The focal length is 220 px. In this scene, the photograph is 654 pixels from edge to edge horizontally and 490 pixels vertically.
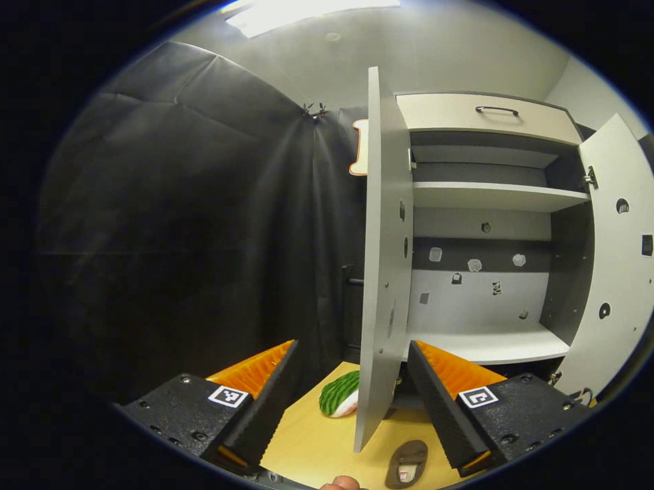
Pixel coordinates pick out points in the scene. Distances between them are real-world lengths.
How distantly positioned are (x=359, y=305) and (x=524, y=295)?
622mm

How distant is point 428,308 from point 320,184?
0.688 meters

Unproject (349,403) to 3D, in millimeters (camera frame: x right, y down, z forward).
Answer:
(55, 644, 584)

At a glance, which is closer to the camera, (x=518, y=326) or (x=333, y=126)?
(x=518, y=326)

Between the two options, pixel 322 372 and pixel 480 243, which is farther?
pixel 322 372

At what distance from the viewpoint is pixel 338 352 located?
2.877 ft

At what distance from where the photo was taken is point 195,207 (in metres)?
0.435

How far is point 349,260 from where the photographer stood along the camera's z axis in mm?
831

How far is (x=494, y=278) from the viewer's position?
0.541m

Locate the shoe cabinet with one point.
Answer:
(492,197)

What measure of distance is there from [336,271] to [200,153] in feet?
2.216

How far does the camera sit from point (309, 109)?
896mm

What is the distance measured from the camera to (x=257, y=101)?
1.785 feet

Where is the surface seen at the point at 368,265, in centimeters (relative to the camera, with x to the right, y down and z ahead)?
(4.3, 2.4, 22.7)

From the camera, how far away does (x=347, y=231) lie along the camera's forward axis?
0.830 meters

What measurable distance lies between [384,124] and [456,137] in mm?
318

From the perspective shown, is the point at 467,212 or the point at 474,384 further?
the point at 467,212

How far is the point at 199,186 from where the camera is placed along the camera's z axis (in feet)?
1.431
